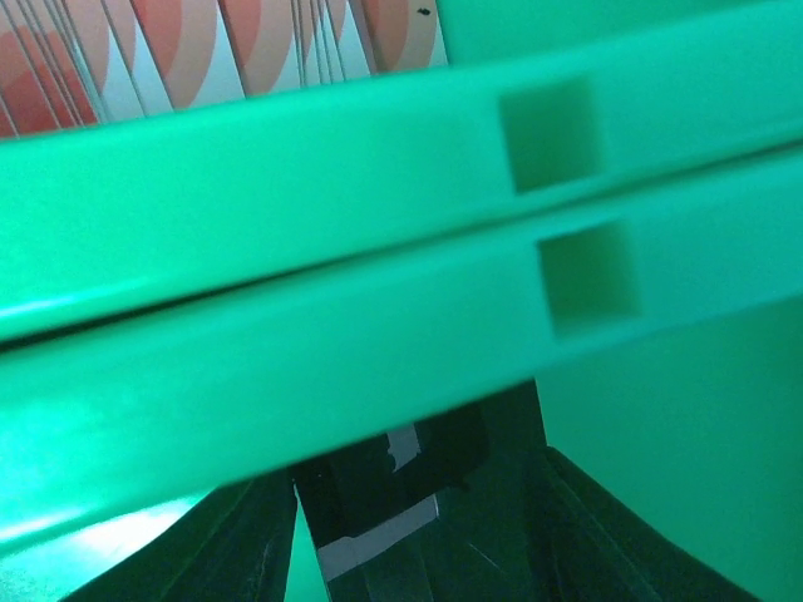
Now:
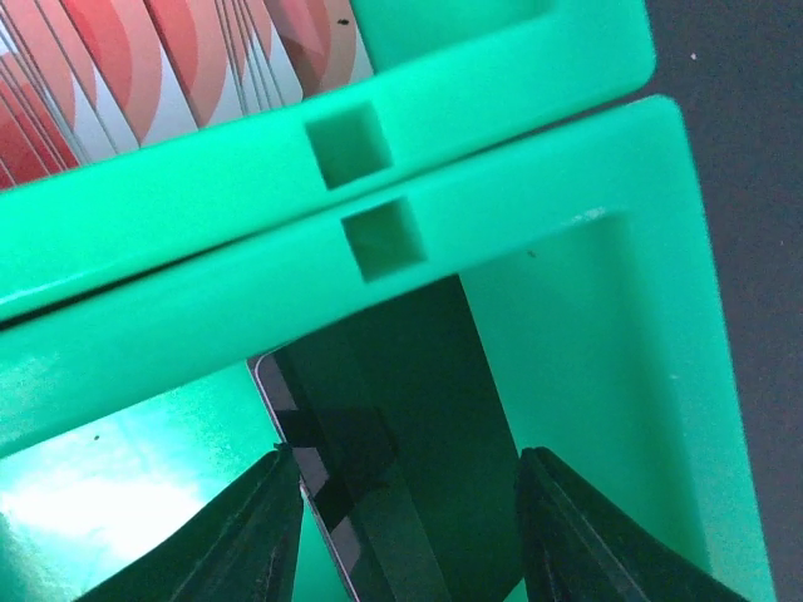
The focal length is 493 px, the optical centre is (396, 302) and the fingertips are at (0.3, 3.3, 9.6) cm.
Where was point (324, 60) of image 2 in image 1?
[399, 48]
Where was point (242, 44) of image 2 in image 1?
[311, 19]
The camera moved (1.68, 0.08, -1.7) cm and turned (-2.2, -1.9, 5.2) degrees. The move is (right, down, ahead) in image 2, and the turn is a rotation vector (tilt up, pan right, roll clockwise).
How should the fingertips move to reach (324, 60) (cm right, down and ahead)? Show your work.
Match in image 1: (399, 48)
Lens distortion: small
With the camera's turn undone = (399, 48) rotated by (2.2, 1.9, -5.2) degrees = (391, 24)
Shift in x = 391 - 324 = 67 px
Pixels from centre = 391 - 396 = -5 px
Depth = (focal length * move right - pixels from centre * move ahead) / shift = (493 * 1.68 - (-5) * (-1.7)) / 67 = (828.24 - 8.5) / 67 = 819.74 / 67 = 12.2 cm
Right of the camera = (x - centre x) * depth / focal length = (324 - 396) * 12.2 / 493 = -1.8 cm
Down from the camera = (y - centre y) * depth / focal length = (60 - 302) * 12.2 / 493 = -6.0 cm
From the fingertips = (right, down, depth) - fingertips = (-1.8, -6.0, 12.2) - (0.3, 3.3, 9.6) = (-2.1, -9.3, 2.6) cm
Between the fingers? no
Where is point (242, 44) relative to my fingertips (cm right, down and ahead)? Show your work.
Match in image 1: (311, 19)
Lens distortion: small
With the camera's turn undone = (311, 19) rotated by (2.2, 1.9, -5.2) degrees = (299, 3)
Shift in x = 299 - 242 = 57 px
Pixels from centre = 299 - 396 = -97 px
Depth = (focal length * move right - pixels from centre * move ahead) / shift = (493 * 1.68 - (-97) * (-1.7)) / 57 = (828.24 - 164.9) / 57 = 663.34 / 57 = 11.6 cm
Right of the camera: about -3.7 cm
Down from the camera: about -6.2 cm
From the fingertips = (right, down, depth) - fingertips = (-3.7, -6.2, 11.6) - (0.3, 3.3, 9.6) = (-4.0, -9.5, 2.0) cm
Between the fingers? no
